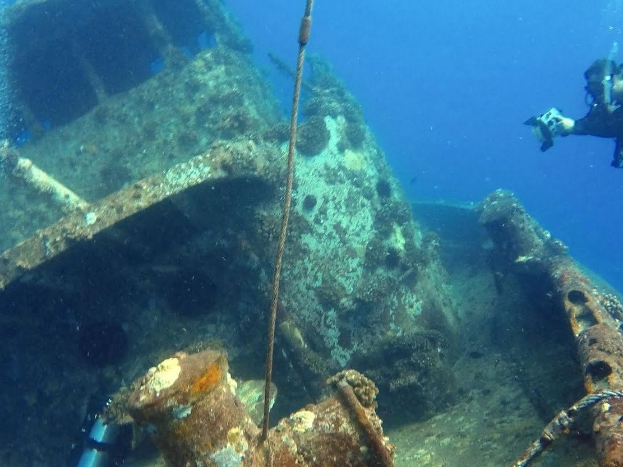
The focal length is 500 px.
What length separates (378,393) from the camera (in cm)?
505

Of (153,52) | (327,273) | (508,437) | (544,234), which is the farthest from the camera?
(153,52)

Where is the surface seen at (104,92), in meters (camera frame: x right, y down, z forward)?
(-3.52, -2.40, 8.30)

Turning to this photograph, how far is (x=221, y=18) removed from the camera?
9479 millimetres

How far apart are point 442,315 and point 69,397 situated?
179 inches

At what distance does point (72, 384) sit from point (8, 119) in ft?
19.5

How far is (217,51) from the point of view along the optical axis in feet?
27.2

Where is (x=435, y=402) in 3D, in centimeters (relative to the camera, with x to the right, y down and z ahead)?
(121, 164, 489)

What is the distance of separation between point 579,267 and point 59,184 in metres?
7.61

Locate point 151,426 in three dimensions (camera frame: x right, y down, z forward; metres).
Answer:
(-0.81, 0.98, 2.50)

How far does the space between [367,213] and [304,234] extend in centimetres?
116

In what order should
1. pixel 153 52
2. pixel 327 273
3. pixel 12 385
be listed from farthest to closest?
pixel 153 52 > pixel 327 273 > pixel 12 385

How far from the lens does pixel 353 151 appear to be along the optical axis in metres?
7.62

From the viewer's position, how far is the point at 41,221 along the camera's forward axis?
22.2ft

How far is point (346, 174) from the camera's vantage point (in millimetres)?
7061

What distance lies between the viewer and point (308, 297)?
579cm

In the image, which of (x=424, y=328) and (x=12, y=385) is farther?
(x=424, y=328)

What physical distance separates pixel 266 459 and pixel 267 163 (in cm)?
317

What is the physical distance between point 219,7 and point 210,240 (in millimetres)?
6382

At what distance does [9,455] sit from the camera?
480 centimetres

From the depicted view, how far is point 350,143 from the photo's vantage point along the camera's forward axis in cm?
770

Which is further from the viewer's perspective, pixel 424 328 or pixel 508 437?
pixel 424 328

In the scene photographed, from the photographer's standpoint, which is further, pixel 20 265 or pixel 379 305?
pixel 379 305
